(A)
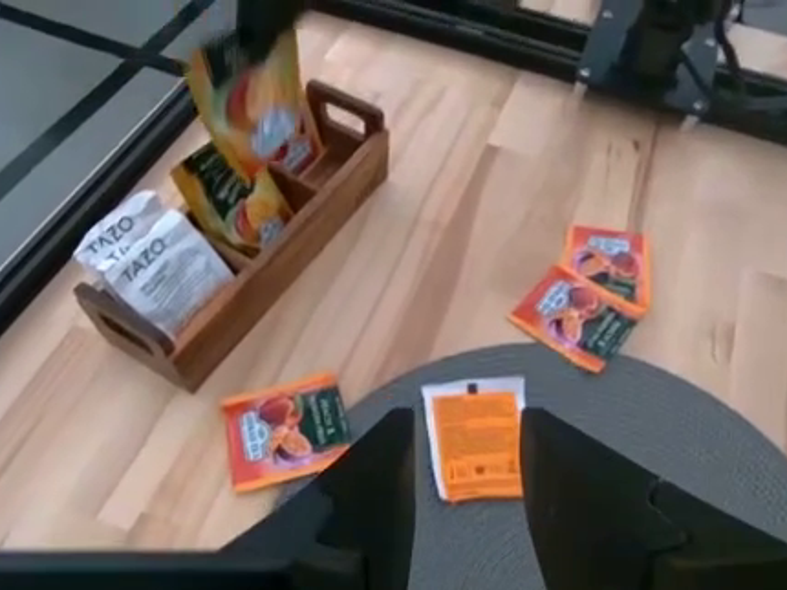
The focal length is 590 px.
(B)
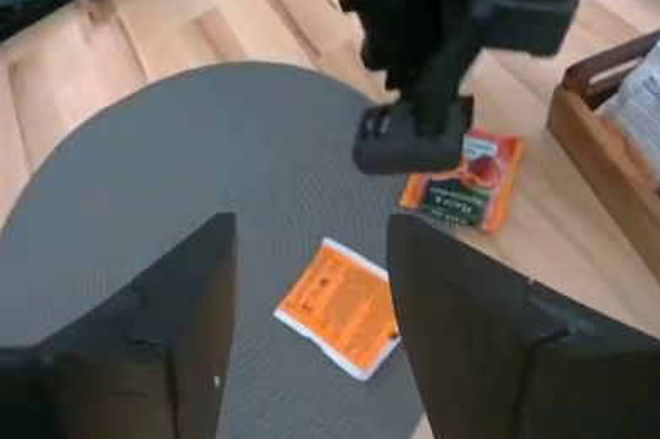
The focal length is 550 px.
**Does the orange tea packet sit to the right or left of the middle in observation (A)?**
right

